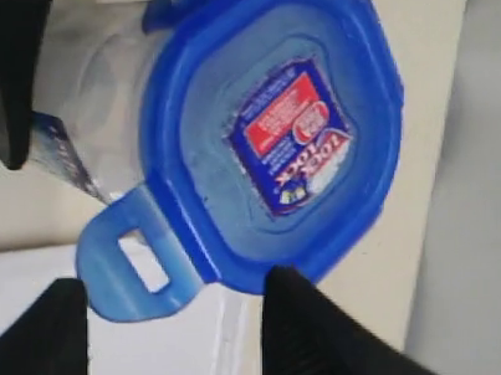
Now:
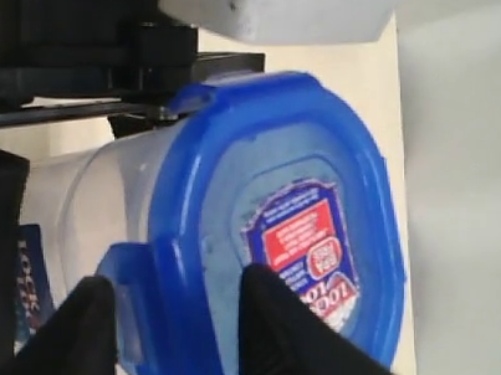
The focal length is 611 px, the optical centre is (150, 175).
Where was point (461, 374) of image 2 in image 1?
[437, 212]
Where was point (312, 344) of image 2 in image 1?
on the gripper
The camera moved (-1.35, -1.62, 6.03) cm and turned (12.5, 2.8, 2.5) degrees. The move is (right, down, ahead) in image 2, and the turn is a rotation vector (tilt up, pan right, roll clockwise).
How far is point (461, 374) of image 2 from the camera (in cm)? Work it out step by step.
Match in image 1: (437, 212)
Lens distortion: small
With the camera's turn undone = (437, 212) rotated by (-12.5, -2.8, -2.5) degrees = (415, 335)
Disparity in x = 415 - 461 = -46 px
Pixels from centre = 415 - 150 = 265 px
Depth = (focal length · move right - pixels from centre · move ahead) / disparity = (611 · (-1.35) - 265 · 6.03) / (-46) = (-824.85 - 1597.95) / (-46) = -2422.8 / (-46) = 52.7 cm
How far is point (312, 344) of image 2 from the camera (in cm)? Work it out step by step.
Match in image 1: it moves with the camera, so can't triangulate
Depth ≈ 8.5 cm
